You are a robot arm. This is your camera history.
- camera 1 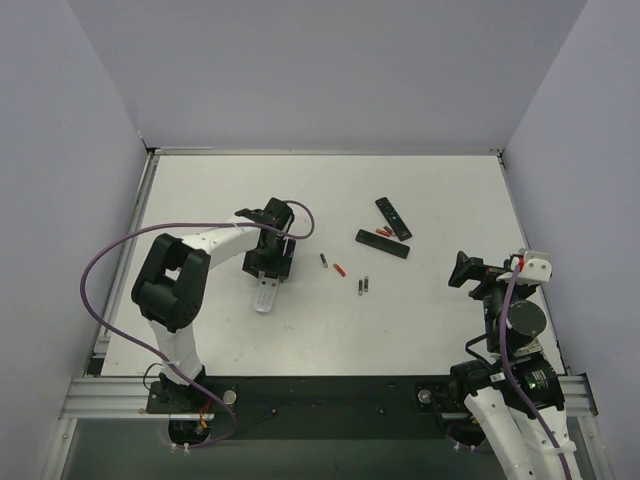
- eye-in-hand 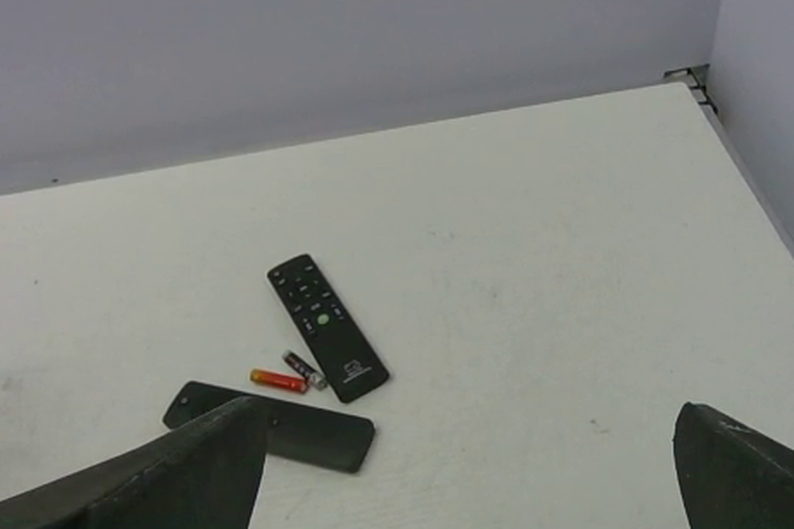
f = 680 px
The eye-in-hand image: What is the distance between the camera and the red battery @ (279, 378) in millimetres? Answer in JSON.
{"value_mm": 484}

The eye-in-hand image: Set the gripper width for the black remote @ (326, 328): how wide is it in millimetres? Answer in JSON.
{"value_mm": 36}

